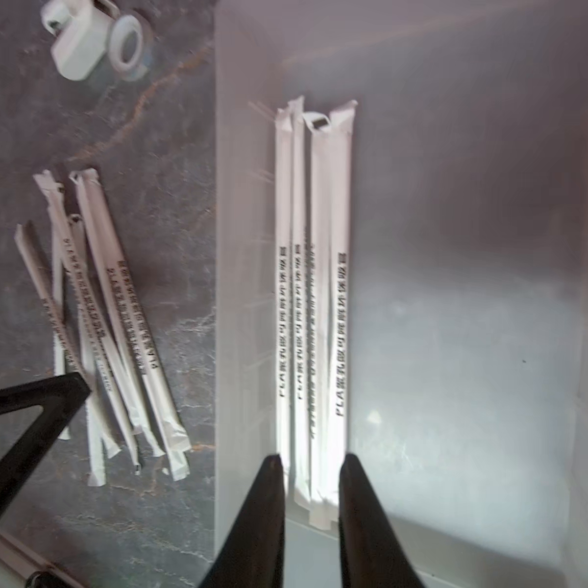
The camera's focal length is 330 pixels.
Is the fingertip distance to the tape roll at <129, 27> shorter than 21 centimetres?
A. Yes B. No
B
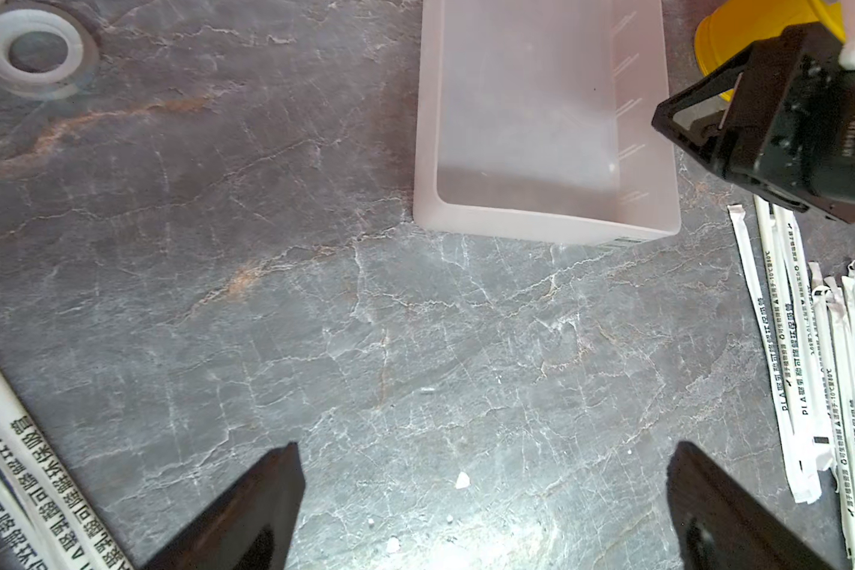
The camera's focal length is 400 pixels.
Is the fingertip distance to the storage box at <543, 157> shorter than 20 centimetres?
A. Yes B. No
B
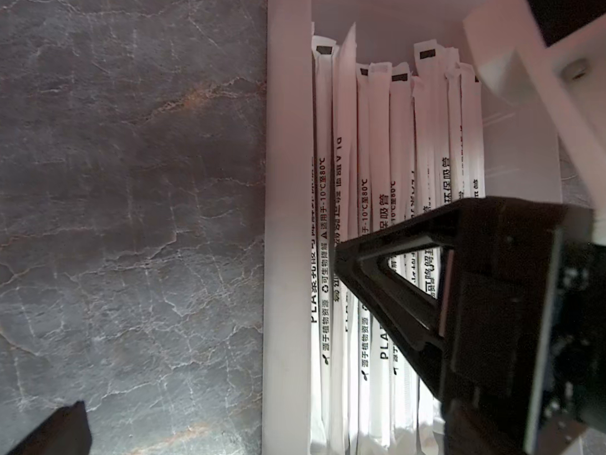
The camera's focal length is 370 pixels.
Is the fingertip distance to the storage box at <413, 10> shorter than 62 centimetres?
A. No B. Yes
B
